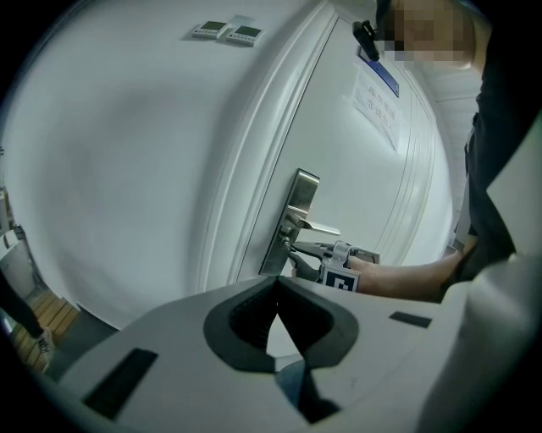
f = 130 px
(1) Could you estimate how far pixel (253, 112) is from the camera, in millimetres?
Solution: ~233 millimetres
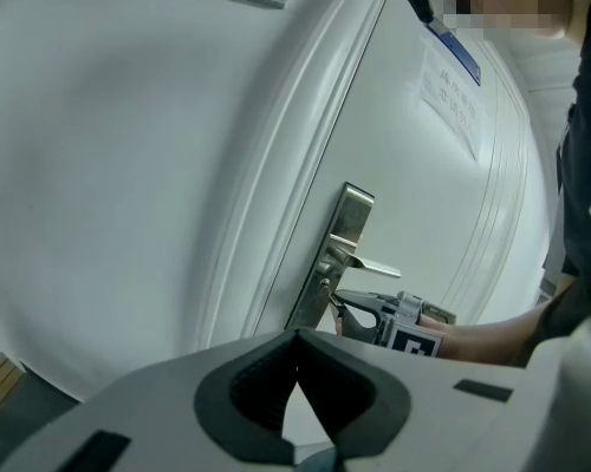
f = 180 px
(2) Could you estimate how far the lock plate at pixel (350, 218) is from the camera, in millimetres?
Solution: ~327 millimetres
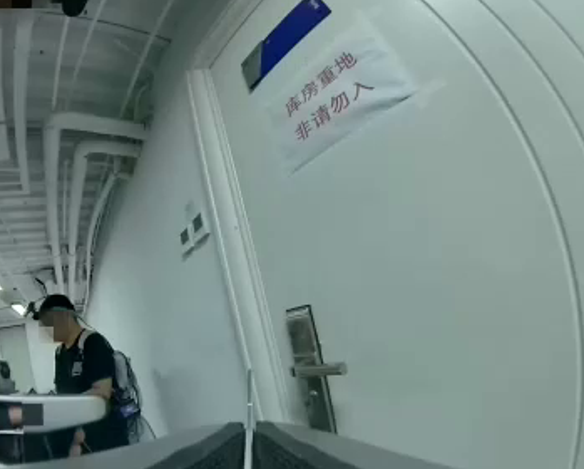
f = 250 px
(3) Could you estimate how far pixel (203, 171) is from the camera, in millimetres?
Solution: ~829 millimetres
